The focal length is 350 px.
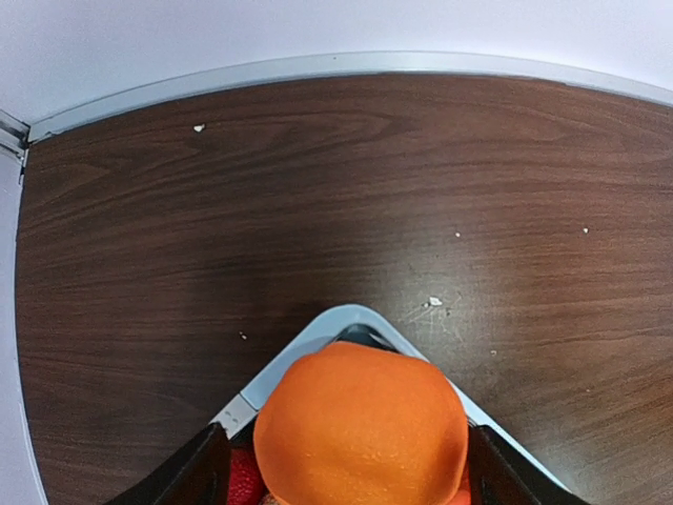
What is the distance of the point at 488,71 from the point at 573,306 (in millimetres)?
201

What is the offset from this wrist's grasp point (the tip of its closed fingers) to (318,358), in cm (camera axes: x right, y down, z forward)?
(-1.0, -2.4, 1.3)

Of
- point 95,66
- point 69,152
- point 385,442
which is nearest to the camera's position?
point 385,442

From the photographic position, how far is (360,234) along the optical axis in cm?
23.2

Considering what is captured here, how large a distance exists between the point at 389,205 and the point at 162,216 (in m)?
0.163

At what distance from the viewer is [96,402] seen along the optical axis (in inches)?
8.49

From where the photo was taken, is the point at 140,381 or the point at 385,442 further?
the point at 140,381

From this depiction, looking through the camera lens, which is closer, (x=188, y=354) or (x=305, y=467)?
(x=305, y=467)

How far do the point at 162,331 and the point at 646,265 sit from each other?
39.1 centimetres

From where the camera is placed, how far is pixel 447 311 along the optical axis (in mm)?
226

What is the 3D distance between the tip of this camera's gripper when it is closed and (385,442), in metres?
0.013

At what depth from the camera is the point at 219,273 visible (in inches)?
9.01

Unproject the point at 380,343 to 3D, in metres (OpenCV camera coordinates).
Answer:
(0.014, 0.033, 0.144)

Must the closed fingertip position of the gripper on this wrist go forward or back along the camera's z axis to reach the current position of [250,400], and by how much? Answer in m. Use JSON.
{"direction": "forward", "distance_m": 0.045}

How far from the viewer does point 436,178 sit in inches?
9.34

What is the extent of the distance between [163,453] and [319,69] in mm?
316

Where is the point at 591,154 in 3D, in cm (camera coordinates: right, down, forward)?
(20.9, -9.2, 24.2)

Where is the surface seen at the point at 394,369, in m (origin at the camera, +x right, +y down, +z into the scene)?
(0.015, 0.032, 0.102)

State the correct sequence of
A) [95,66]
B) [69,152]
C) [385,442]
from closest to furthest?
[385,442] → [95,66] → [69,152]

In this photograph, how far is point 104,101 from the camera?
0.250 meters

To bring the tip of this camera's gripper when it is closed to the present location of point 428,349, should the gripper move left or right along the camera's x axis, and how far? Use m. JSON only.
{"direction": "right", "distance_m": 0.053}

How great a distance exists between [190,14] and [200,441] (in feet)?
0.854

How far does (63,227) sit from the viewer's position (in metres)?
0.233

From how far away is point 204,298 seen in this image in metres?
0.227

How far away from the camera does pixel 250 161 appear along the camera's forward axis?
0.239 metres

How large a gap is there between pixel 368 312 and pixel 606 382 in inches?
8.83

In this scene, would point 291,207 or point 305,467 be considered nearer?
point 305,467
